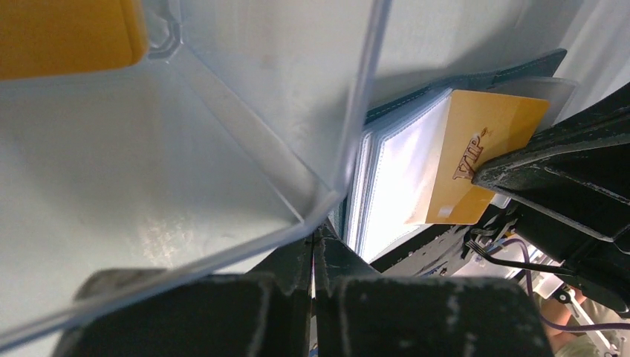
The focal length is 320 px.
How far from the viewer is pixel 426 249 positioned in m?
0.277

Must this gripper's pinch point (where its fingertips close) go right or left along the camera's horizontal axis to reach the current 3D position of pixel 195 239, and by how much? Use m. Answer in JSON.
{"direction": "left", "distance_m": 0.043}

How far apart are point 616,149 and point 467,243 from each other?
17.9 centimetres

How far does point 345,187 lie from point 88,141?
3.91 inches

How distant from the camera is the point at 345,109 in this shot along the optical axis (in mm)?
124

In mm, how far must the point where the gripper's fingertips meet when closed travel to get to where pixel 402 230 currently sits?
79

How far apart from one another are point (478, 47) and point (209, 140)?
0.133 m

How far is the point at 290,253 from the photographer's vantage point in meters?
0.095

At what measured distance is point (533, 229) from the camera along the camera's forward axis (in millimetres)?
346

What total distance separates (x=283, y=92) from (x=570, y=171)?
15.9cm

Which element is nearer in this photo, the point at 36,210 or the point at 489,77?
the point at 36,210

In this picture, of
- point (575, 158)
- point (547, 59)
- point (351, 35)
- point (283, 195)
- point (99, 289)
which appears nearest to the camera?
point (99, 289)

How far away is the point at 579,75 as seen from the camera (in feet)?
0.836

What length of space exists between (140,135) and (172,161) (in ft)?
0.041

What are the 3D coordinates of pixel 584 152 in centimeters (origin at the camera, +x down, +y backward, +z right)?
(-1.4, -16.0, 13.5)

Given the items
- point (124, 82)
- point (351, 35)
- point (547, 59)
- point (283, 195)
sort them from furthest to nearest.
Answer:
point (547, 59) → point (283, 195) → point (351, 35) → point (124, 82)

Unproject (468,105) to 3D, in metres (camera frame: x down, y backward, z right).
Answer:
(-0.036, -0.154, 0.073)

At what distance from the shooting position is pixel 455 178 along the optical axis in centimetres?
17.9

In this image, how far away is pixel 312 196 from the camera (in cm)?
14.3

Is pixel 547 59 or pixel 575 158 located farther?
pixel 547 59

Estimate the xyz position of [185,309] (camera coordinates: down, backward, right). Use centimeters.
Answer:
(1.3, -3.2, -1.3)

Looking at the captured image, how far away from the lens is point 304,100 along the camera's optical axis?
0.361ft

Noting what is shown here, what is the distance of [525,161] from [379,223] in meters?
0.083

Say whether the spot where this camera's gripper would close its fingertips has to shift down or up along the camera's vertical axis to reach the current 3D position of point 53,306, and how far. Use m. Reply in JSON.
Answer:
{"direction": "down", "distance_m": 0.021}

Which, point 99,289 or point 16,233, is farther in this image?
point 16,233

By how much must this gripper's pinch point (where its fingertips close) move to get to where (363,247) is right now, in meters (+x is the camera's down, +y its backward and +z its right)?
(0.019, -0.031, 0.028)

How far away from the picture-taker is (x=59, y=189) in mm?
81
